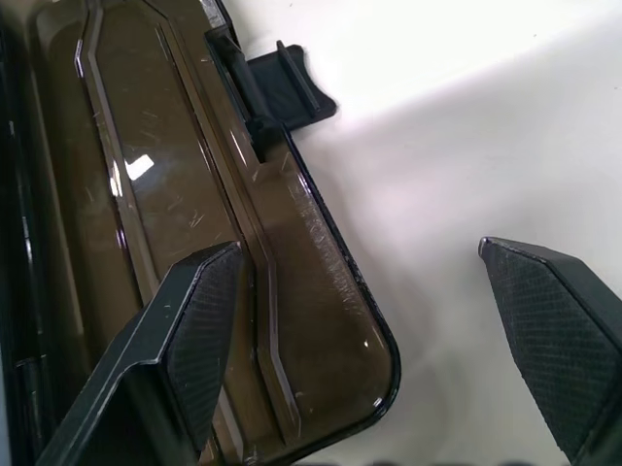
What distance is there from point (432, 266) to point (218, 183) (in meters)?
0.066

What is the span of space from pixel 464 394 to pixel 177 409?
2.53 inches

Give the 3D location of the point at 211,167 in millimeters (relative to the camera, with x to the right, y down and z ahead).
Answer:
(-29, -19, 115)

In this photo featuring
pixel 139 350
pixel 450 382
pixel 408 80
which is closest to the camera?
pixel 139 350

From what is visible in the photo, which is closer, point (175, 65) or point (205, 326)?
point (205, 326)

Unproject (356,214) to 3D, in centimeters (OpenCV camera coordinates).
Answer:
(1.4, -0.5, 11.1)

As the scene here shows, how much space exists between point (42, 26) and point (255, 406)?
156mm

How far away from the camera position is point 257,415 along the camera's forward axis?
0.090 metres

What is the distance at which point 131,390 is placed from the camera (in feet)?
0.182

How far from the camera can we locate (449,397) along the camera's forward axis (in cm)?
8.9

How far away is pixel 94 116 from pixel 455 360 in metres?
0.130

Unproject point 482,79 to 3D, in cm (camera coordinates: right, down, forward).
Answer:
(5.7, -5.0, 12.5)

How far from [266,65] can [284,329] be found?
0.283ft

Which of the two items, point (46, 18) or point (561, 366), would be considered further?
point (46, 18)

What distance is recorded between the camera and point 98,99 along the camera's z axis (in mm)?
127

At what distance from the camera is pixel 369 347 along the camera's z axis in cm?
9.3

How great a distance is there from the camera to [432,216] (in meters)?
0.110

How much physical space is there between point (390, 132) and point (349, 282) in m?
0.051

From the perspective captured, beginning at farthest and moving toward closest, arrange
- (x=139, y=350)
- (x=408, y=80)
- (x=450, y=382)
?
(x=408, y=80)
(x=450, y=382)
(x=139, y=350)

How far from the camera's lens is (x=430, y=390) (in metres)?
0.090

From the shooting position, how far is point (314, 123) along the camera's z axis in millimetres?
123

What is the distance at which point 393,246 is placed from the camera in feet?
0.351

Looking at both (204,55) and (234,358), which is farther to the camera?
(204,55)
